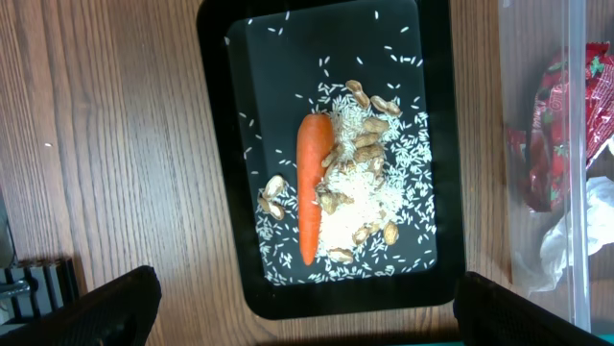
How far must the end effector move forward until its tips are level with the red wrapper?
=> 5.5 inches
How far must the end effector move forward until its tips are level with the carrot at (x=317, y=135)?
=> 6.7 inches
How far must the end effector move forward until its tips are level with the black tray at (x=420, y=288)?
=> 5.6 inches
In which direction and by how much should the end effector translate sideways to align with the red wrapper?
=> right by 7.1 inches
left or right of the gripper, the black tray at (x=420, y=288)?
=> right
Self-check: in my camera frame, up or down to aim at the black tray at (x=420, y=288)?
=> down
